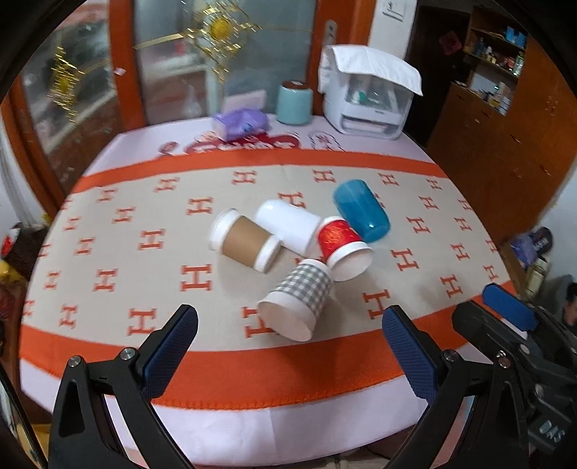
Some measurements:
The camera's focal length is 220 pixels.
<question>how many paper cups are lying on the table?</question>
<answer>five cups</answer>
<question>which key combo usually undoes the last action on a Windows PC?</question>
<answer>Ctrl+Z</answer>
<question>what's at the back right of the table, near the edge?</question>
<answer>It's a white box-shaped appliance with a clear front and a white cloth or cover on top.</answer>
<question>From this vantage point, how far off is the pale green canister at (294,103)? Tell me briefly.</question>
<answer>It's roughly 56.0cm from the lens.</answer>
<question>Give me the range from the camera to the brown sleeved cup at (245,244). Tell me briefly.</question>
<answer>Maybe 28.1cm.</answer>
<question>Depth comparison between the purple tissue pack at (240,125) and the grey checked paper cup at (299,301): which is farther? Tell me briefly.</question>
<answer>the purple tissue pack</answer>
<question>The white appliance at (371,94) closer than 30cm to the lens? (Y/N)</question>
<answer>N</answer>
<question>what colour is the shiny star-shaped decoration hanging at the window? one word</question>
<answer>Gold</answer>
